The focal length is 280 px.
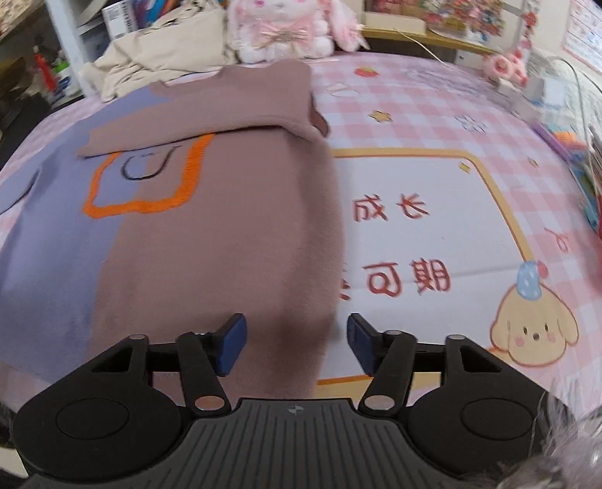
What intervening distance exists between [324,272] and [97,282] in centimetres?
17.8

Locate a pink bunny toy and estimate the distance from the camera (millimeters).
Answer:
(284, 23), 351 millimeters

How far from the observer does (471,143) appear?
0.903ft

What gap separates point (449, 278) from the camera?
0.186 metres

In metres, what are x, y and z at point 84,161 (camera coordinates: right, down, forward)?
(-0.275, -0.109, 0.282)

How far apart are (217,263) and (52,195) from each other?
0.265 m

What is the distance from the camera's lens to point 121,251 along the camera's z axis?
20.1cm

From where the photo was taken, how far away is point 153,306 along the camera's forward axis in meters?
0.174

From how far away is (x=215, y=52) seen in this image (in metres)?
0.393

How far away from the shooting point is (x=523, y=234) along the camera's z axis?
0.669 ft

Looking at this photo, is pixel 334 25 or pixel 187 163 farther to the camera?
pixel 334 25

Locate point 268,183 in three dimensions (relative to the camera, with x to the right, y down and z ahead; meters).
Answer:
(-0.026, -0.050, 0.232)

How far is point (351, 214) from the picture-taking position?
0.220m

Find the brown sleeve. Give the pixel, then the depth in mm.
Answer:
(211, 113), 288 mm

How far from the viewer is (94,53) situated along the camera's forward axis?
1.399 ft

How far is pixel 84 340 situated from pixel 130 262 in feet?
0.238

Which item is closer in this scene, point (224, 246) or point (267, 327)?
point (267, 327)

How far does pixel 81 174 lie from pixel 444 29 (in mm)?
695

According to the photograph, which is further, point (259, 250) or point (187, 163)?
point (187, 163)
